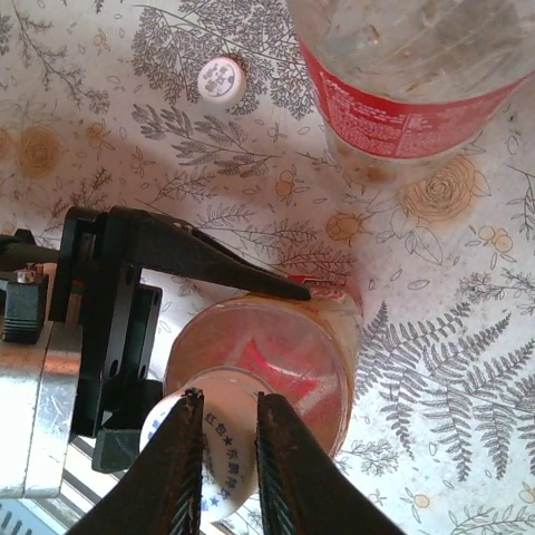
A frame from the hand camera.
What gripper opening do I need for the white cap at (222, 77)?
around 3.1 cm

between the red label at (382, 127) and the white cap at (222, 77) which is further from camera
the white cap

